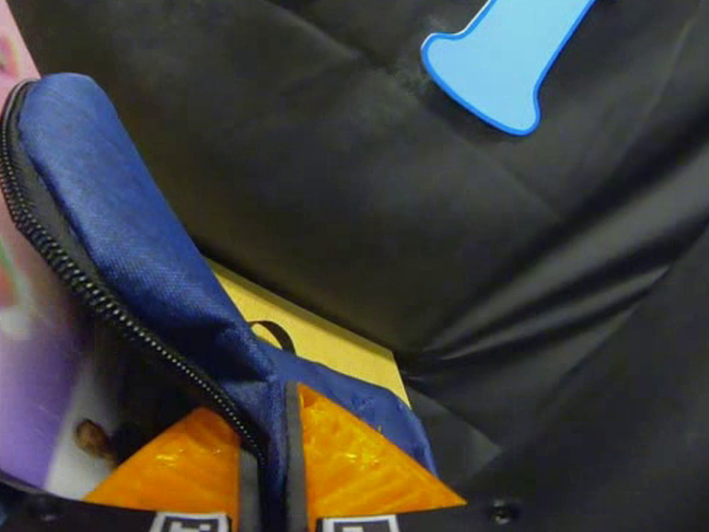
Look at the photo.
Weighing the spot at [114, 80] against the spot at [589, 441] for camera distance, the nearer is the spot at [114, 80].
Weighing the spot at [278, 324] against the spot at [561, 323] for camera distance, the nearer is the spot at [278, 324].
Weighing the spot at [608, 441] against the spot at [458, 25] for camera distance, the nearer is the spot at [458, 25].
distance from the spot at [561, 323] to the spot at [608, 441] is roughly 26.3cm
The camera is separated from the spot at [663, 316] by 64.7cm.
Measured in 3D, the distance from the spot at [458, 25] to the spot at [278, 324] is 40.8cm.
